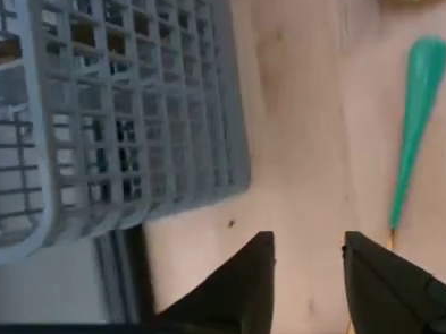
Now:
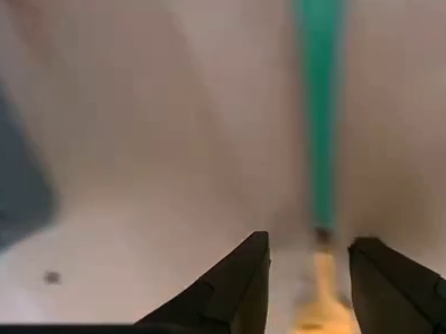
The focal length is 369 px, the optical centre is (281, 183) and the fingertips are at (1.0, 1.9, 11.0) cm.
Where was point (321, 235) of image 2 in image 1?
[390, 234]
